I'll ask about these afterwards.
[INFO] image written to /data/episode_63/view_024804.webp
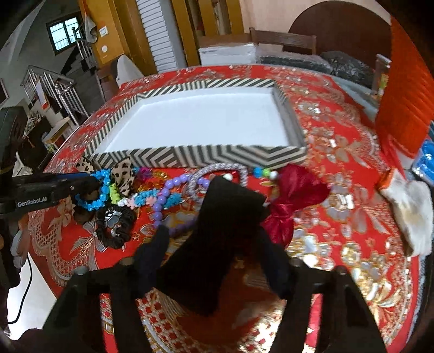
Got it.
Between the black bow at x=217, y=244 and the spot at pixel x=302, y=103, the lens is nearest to the black bow at x=217, y=244.
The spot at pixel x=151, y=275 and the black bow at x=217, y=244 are 5 centimetres apart.
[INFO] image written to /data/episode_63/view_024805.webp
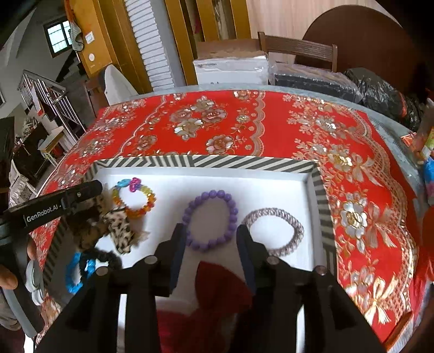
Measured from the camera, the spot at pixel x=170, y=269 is 7 centimetres away.
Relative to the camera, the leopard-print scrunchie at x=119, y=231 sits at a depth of 15 centimetres.
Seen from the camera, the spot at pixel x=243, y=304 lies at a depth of 10 centimetres.
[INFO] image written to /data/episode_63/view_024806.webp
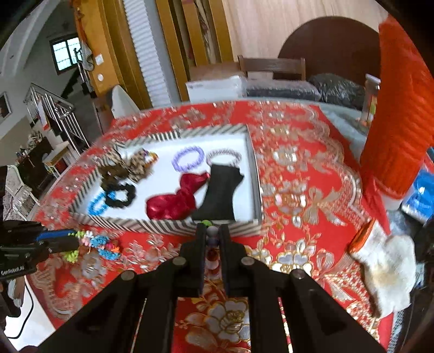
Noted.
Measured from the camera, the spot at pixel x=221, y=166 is 24 centimetres away.
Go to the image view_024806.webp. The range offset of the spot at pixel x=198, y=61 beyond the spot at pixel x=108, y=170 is 58 centimetres.
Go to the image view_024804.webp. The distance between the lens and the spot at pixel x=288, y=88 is 32 centimetres.
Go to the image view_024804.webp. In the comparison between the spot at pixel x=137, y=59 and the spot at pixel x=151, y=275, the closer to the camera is the spot at pixel x=151, y=275.
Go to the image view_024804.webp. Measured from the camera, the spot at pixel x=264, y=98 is 29 centimetres away.
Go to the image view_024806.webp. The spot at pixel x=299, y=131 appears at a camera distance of 34 centimetres.
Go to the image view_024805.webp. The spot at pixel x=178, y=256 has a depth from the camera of 9 centimetres.
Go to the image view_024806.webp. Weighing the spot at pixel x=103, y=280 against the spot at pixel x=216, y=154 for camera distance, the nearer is the spot at pixel x=103, y=280.
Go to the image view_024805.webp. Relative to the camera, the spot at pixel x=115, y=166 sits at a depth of 23 centimetres.
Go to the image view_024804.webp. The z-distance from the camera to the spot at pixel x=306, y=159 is 19 centimetres.
